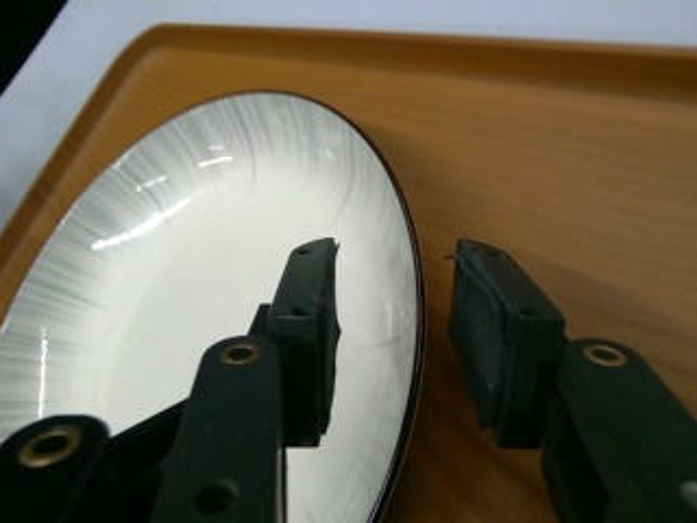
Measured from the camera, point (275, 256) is 17 cm away.
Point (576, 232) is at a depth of 12 cm.
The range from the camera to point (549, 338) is 7 cm.
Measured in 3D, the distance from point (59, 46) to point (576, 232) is 43 cm.
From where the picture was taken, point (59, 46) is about 38 cm away.
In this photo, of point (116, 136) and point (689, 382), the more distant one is point (116, 136).
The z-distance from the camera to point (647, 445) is 5 cm.
